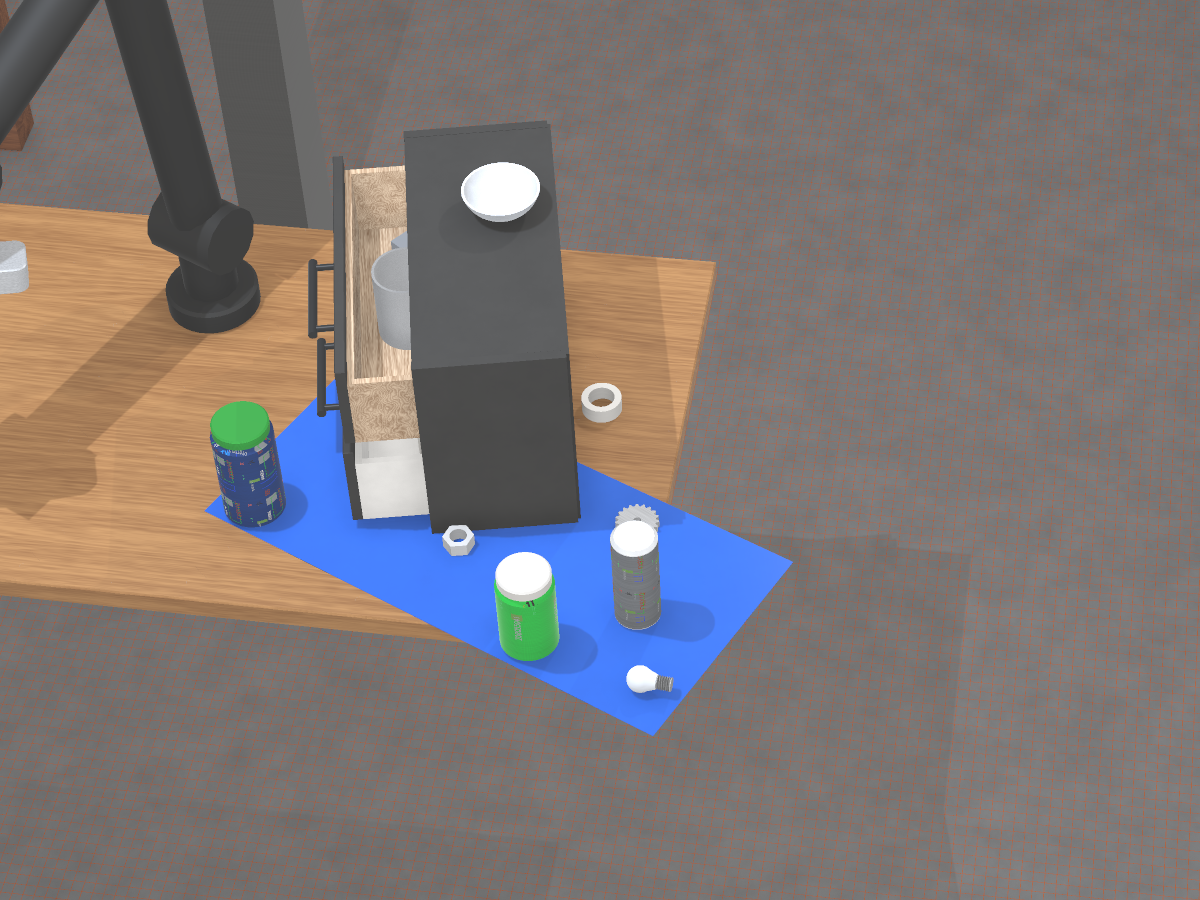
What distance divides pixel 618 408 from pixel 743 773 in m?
0.817

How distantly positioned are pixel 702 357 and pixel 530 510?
1.348 m

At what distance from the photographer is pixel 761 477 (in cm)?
460.6

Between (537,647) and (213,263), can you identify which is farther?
(213,263)

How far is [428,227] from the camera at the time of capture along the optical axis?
3.456 meters

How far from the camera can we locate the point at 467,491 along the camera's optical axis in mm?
3450

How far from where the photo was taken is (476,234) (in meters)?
3.444

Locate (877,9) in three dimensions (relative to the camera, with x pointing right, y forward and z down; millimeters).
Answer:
(496, 5365, -788)

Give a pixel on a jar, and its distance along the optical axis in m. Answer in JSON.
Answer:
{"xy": [247, 464], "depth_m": 3.432}

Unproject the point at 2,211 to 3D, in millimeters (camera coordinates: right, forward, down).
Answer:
(-780, 3915, -311)

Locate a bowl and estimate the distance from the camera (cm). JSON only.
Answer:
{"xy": [500, 191], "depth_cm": 348.6}

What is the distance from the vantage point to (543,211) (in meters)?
3.466

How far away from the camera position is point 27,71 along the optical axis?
10.617 ft

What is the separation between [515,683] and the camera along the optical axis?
14.277 feet

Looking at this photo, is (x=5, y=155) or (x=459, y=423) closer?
(x=459, y=423)

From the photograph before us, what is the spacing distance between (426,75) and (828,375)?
3.341 feet

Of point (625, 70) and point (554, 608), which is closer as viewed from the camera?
point (554, 608)

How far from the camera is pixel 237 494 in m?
3.470

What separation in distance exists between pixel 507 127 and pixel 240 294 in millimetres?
423
